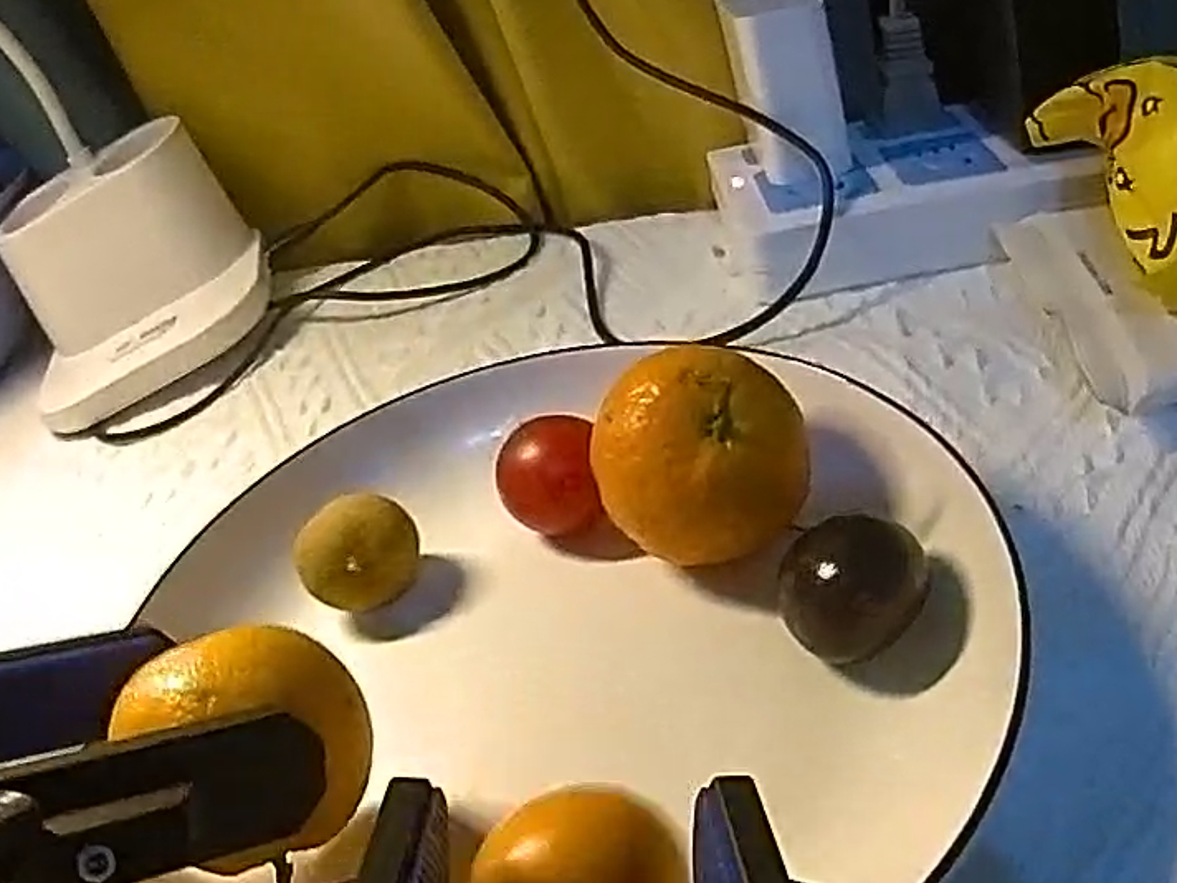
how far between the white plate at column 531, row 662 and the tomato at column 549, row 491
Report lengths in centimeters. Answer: 3.8
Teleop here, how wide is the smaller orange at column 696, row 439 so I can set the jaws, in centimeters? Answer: 4.3
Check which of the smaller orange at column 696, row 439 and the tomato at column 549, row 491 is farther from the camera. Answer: tomato
